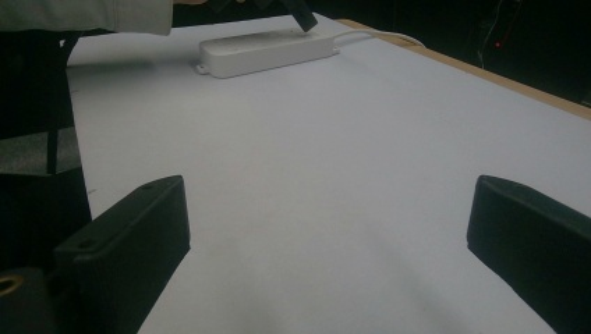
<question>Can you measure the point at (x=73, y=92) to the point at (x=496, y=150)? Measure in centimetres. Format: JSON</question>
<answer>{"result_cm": 47.4}</answer>
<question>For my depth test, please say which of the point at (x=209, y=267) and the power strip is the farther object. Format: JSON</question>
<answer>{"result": "power strip"}</answer>
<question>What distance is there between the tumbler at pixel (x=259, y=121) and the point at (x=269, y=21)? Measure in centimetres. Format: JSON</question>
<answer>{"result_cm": null}</answer>
